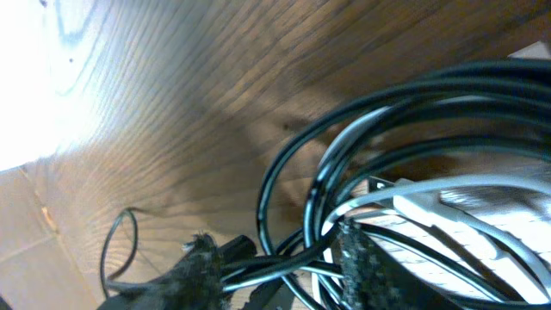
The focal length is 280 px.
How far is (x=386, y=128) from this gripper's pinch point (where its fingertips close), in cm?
6.2

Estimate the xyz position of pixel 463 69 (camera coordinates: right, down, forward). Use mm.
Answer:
(56, -25, 81)

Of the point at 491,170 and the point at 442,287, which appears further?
the point at 442,287

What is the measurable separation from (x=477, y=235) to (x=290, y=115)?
87mm

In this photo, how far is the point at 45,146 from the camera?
0.50 meters

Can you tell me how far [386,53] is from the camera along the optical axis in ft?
0.32

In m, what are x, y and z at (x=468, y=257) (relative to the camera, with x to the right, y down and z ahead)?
(0.073, 0.039, 0.104)

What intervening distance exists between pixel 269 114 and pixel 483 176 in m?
0.09

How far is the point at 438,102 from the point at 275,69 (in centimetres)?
6.9

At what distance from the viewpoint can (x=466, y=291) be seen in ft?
0.36

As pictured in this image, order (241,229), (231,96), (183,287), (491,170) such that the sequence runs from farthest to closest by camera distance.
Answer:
(241,229) → (231,96) → (491,170) → (183,287)

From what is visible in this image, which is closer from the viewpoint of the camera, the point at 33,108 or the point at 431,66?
the point at 431,66

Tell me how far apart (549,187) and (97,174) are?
412 millimetres

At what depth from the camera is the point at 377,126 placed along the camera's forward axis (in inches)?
4.08

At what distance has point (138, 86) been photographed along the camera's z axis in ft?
0.70

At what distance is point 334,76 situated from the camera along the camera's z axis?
11.2 cm

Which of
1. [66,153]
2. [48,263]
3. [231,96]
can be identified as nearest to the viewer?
[231,96]

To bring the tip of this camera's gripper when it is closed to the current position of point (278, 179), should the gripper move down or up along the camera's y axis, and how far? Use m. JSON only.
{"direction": "up", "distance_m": 0.021}

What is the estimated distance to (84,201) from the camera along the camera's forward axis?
448 mm

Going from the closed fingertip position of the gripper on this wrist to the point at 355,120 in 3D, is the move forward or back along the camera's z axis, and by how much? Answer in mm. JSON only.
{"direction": "forward", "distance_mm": 20}

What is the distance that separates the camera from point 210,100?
166mm

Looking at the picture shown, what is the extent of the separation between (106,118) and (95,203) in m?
0.20

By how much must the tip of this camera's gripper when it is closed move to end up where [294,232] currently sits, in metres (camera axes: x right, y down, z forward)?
(0.012, 0.009, 0.058)

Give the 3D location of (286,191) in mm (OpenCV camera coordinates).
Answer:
(7, 20, 152)

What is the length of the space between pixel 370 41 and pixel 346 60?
11mm

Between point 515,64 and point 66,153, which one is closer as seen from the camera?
point 515,64

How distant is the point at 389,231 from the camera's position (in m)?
0.12
